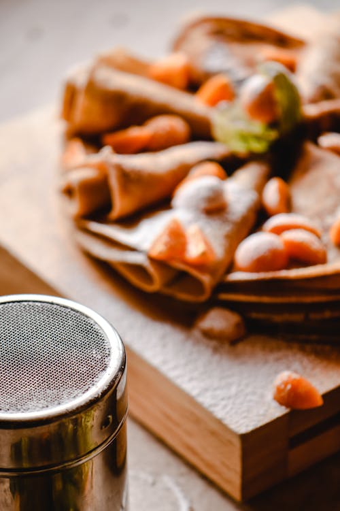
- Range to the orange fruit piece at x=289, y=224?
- 30.0 inches
